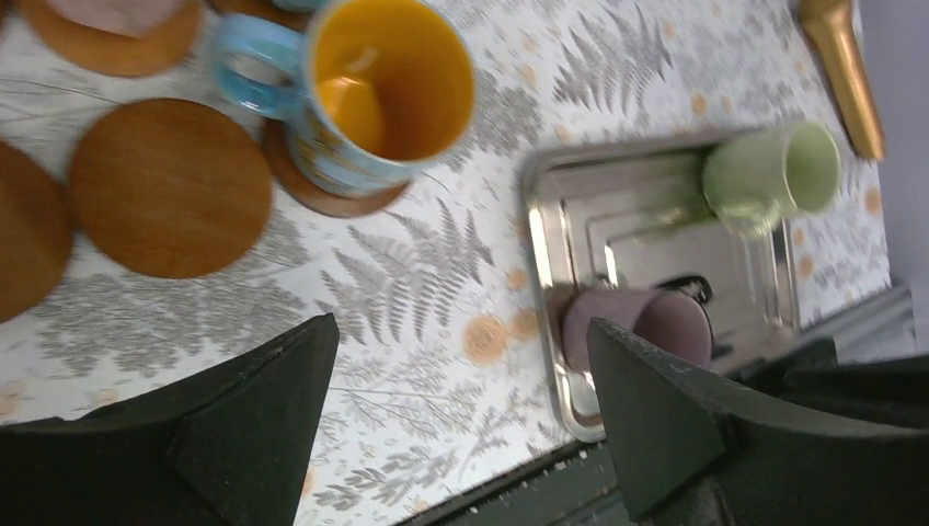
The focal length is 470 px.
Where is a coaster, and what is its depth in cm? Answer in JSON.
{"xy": [169, 172], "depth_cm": 28.0}
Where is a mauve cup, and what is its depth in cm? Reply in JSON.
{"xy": [660, 312], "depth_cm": 38.6}
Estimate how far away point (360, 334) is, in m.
0.342
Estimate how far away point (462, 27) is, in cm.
37.4
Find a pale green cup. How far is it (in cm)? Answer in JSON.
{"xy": [772, 170], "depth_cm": 41.5}
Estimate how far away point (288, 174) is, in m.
0.309
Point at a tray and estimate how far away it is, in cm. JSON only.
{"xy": [627, 230], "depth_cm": 44.7}
